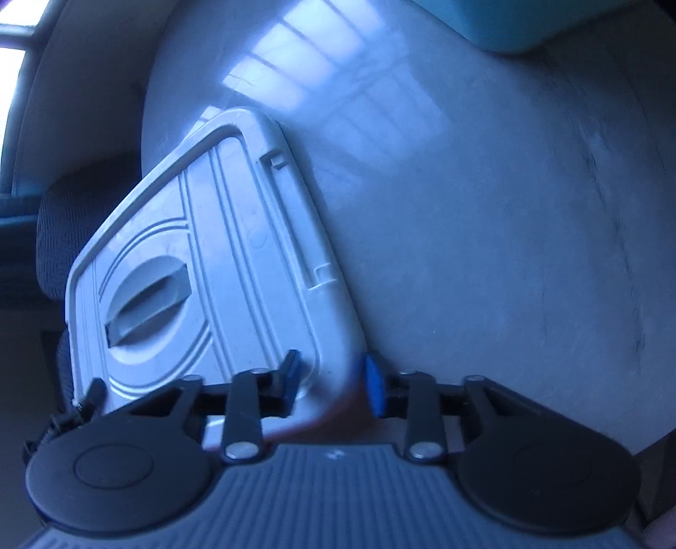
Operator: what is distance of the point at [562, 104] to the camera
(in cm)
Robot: 11.0
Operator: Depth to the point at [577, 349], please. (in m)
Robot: 0.114
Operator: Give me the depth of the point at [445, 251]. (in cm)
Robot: 15.1
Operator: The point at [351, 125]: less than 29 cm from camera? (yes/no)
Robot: Yes
